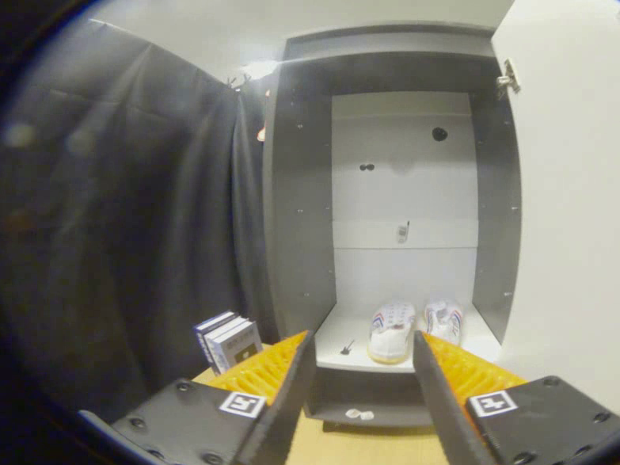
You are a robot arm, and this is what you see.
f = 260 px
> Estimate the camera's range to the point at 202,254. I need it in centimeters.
Approximately 84.0 centimeters
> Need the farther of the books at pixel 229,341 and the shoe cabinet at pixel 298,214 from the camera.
The books
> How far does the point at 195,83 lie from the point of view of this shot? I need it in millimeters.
Approximately 764 millimeters
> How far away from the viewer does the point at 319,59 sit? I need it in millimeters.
Approximately 374 millimeters
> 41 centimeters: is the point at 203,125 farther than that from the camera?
Yes
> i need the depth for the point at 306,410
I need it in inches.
Approximately 16.1 inches
